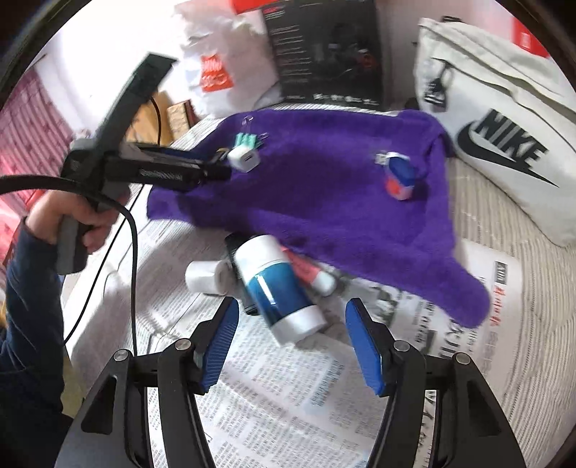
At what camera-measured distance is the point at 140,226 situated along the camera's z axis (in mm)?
272

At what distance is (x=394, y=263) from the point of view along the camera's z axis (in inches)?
5.43

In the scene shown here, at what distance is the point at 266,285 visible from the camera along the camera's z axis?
0.458ft

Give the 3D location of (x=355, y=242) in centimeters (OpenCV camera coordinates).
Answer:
(4.2, -0.2, 14.5)

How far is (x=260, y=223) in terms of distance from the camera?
0.179m

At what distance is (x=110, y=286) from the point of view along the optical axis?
0.702 feet

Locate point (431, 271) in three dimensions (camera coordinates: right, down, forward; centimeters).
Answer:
(9.1, 1.7, 12.4)

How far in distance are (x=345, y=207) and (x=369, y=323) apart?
0.136m

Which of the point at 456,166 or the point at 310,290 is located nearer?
the point at 310,290

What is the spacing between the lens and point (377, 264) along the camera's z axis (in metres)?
0.147

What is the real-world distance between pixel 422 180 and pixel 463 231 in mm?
71

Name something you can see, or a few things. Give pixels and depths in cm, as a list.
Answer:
- blue-and-white bottle (280,284): 13.7 cm
- white roll (205,277): 16.5 cm
- pink tube (309,270): 16.9 cm

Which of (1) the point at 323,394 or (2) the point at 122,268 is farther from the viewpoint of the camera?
(2) the point at 122,268

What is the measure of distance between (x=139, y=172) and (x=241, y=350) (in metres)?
0.155

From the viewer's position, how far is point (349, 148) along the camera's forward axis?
0.846 ft

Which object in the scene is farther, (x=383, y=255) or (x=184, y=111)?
(x=184, y=111)

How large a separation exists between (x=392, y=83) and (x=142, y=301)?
0.541 metres

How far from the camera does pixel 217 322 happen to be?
8.9 cm
